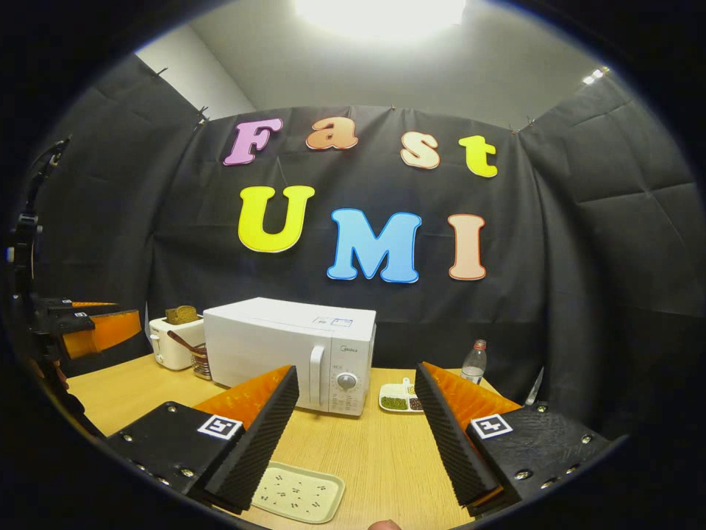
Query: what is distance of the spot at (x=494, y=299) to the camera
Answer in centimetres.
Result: 79.7
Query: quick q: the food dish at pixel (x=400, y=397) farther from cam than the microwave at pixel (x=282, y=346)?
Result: Yes.
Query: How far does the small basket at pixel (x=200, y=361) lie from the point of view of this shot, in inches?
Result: 19.6
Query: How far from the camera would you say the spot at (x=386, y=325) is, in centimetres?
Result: 83.4
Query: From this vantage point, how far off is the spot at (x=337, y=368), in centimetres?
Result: 43.0
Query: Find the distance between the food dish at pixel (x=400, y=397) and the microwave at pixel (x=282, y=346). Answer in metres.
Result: 0.350
